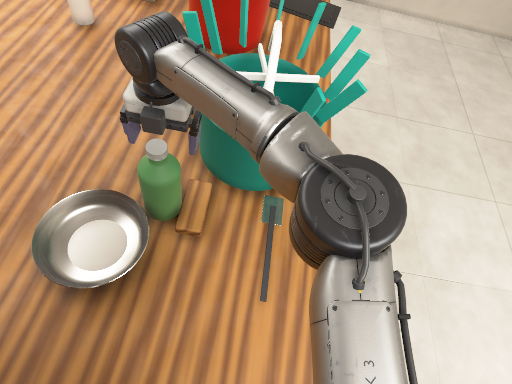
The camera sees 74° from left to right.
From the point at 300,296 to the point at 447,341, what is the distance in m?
1.137

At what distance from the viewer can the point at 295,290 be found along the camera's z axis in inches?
29.51

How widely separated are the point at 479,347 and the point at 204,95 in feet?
5.658

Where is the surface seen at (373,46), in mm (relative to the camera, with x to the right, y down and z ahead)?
(932, -1154, 2675)

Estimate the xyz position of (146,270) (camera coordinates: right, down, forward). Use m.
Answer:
(-0.233, 0.167, 0.718)

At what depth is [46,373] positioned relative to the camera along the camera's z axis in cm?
59.3

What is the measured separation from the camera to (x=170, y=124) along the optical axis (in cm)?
52.5

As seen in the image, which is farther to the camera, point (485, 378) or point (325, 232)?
point (485, 378)

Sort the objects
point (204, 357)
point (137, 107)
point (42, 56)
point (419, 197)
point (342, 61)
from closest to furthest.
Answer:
point (137, 107), point (204, 357), point (42, 56), point (419, 197), point (342, 61)

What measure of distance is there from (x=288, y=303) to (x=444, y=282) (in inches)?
49.64

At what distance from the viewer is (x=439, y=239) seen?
177.6cm

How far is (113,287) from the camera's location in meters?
0.688

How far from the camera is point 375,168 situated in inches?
12.51

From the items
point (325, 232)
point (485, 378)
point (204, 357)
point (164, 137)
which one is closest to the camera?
point (325, 232)

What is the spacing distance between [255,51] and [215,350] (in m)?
0.971

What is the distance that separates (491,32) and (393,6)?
95.6 centimetres

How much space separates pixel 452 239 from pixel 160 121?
179.2 centimetres

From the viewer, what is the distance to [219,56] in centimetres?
114.5

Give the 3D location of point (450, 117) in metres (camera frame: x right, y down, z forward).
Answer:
(1.356, -0.519, 2.351)

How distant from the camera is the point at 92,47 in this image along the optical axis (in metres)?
1.063

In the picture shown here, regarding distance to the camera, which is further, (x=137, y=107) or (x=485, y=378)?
(x=485, y=378)

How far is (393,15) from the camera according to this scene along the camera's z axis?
3003 millimetres

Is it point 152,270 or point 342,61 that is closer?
point 152,270
